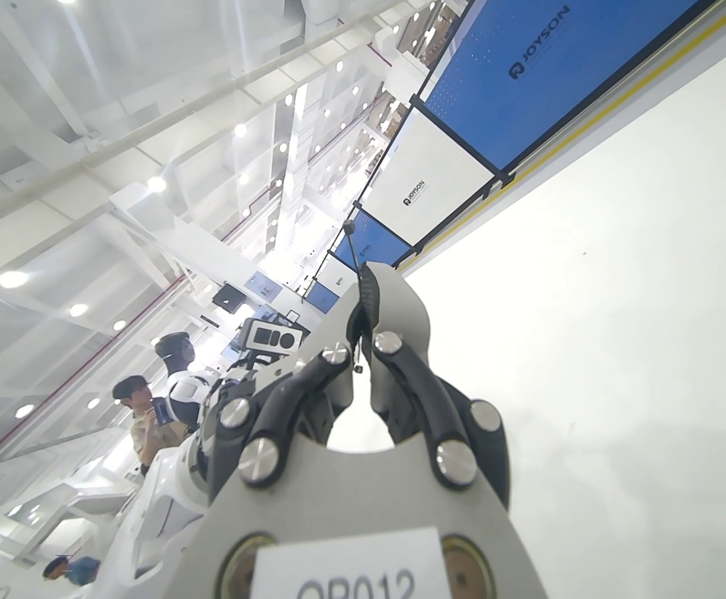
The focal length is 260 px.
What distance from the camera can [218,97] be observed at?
3046mm

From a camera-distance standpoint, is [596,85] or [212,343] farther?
[212,343]

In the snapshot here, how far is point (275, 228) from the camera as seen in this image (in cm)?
561.5

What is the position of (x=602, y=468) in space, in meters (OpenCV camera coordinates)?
(0.137, 0.114, 0.154)

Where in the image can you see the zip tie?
(353, 245)

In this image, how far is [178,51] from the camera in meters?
2.589

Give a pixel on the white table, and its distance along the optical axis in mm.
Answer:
(595, 295), 227 mm

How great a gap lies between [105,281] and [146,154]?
6.575 ft

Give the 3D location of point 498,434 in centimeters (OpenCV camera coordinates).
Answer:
(3.1, 3.9, 6.5)

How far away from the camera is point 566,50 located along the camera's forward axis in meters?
1.364

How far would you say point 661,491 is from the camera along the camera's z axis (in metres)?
0.128

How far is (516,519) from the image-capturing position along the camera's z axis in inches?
6.89

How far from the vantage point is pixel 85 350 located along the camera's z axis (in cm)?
371.3

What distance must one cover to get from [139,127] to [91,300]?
7.956 feet

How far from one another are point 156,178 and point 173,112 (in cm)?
80.4

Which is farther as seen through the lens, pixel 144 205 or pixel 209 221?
pixel 209 221

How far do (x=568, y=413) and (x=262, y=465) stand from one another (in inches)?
8.72

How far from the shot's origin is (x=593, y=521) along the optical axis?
5.62 inches

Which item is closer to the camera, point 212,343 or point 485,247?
point 485,247
